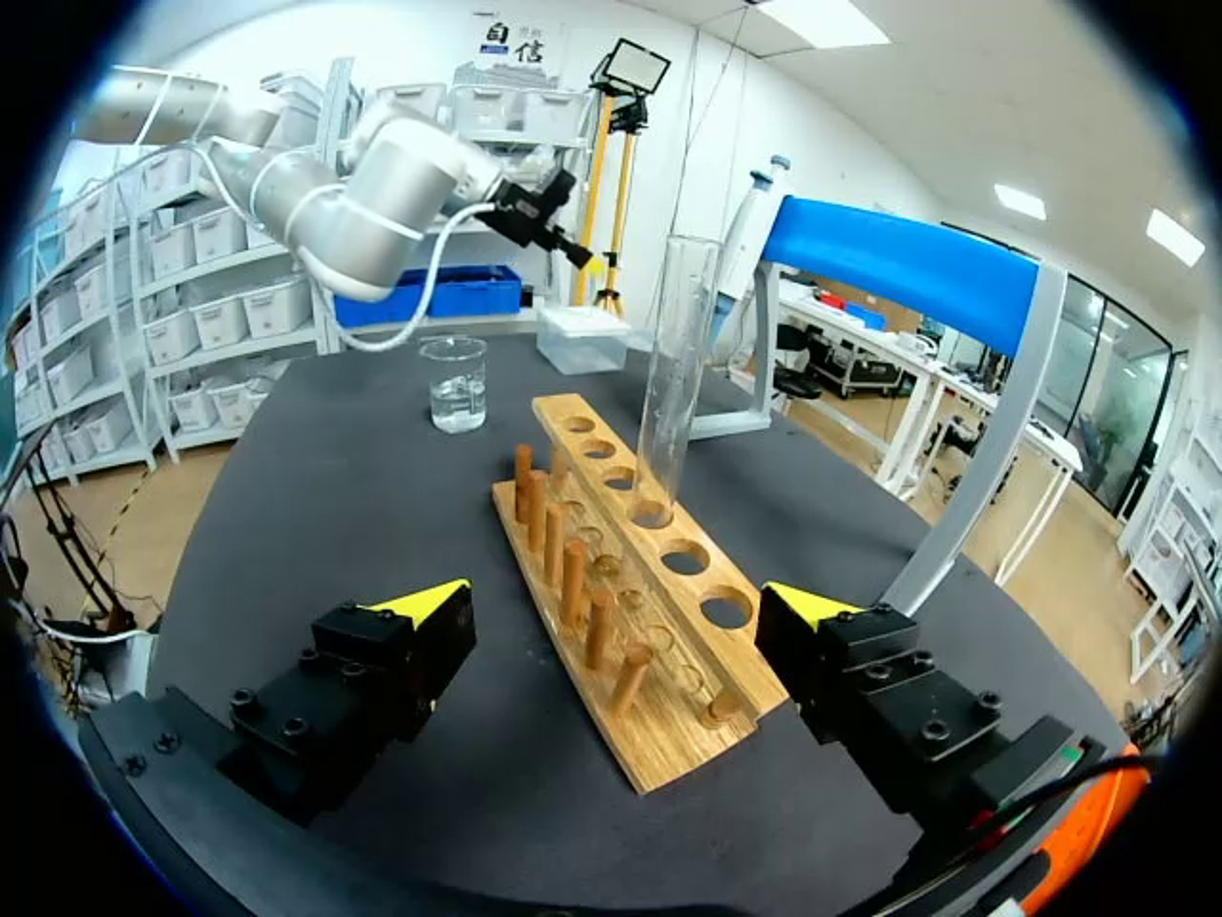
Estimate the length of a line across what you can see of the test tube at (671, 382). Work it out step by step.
True span ≈ 1.9 cm
Edge pixels: (650, 379), (698, 386)
Span in the image = √((698 - 650)² + (386 - 379)²) = 49 px
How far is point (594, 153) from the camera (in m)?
1.381
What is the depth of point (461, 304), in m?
1.557
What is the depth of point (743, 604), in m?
0.150
